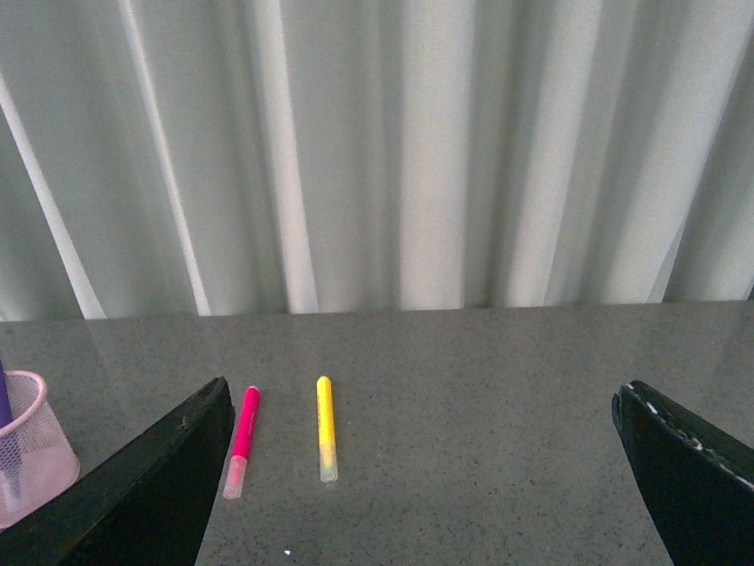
**Tell me which way, left or right, the TCP should go for the pink pen located at 233,482.
A: right
B: left**
B

**How far does the pink pen located at 233,482 lie from the point of view of this shot?
A: 410mm
B: 817mm
C: 205mm
D: 1630mm**
A

**For the tool to point directly at the pink pen located at 233,482, does it move up or down in the camera picture?
A: down
B: up**
A

